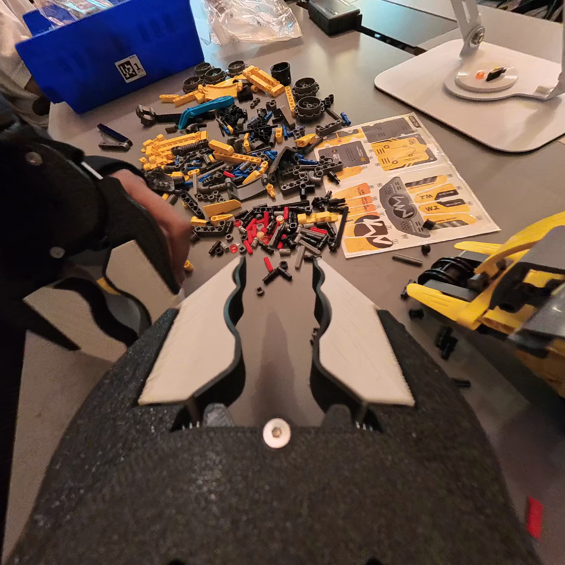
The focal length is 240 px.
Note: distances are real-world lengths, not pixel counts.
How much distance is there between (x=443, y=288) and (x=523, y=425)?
0.290 feet

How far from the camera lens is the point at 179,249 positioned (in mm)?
172

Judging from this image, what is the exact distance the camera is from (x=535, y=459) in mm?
130

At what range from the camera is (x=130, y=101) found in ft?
1.439

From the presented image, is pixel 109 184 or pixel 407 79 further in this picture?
pixel 407 79

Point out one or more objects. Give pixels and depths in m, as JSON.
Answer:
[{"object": "blue bin", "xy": [107, 61], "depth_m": 0.406}, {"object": "sticker sheet", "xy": [397, 183], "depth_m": 0.241}]

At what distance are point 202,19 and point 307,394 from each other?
852mm

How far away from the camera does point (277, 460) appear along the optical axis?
4.8cm

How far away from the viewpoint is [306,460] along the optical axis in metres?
0.048

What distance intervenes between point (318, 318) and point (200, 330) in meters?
0.071

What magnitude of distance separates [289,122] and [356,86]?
0.125 m

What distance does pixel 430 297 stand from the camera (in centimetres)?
15.1

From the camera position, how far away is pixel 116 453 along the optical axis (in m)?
0.052

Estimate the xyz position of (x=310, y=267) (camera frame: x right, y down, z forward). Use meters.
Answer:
(0.025, -0.014, 0.212)

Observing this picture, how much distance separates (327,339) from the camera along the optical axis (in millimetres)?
80

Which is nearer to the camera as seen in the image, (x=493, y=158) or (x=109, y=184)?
(x=109, y=184)

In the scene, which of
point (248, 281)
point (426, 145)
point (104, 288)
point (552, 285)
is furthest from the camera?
point (426, 145)

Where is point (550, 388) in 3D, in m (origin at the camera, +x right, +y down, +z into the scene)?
(0.162, 0.064, 0.143)
